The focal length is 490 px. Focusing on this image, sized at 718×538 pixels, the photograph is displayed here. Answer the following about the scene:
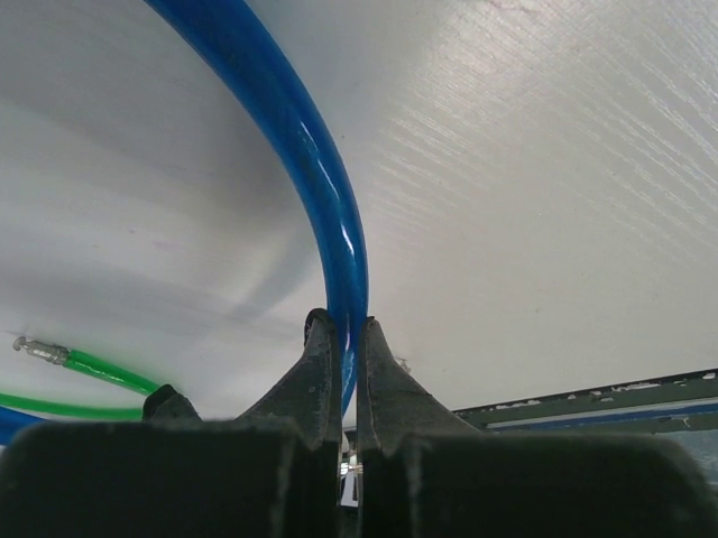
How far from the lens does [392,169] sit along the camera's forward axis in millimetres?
125

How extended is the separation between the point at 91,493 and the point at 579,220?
0.448ft

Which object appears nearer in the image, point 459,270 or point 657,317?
point 459,270

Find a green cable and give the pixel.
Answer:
(100, 367)

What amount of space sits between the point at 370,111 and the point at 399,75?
0.012m

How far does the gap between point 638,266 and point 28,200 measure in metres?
0.200

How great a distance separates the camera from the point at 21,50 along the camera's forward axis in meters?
0.101

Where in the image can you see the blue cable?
(325, 179)

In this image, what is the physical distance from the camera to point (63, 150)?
0.130 m

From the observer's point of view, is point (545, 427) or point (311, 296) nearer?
point (311, 296)

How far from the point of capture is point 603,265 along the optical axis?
15.9 cm

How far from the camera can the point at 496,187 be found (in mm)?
128

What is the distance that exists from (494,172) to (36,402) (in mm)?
618

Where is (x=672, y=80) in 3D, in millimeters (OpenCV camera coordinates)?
(61, -37, 93)

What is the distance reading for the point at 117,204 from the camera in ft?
0.500

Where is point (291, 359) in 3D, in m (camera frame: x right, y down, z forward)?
(-0.042, 0.055, 0.297)

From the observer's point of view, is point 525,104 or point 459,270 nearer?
point 525,104

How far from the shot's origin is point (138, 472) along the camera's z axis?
0.104 feet

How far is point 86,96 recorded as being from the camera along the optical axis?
4.37 inches
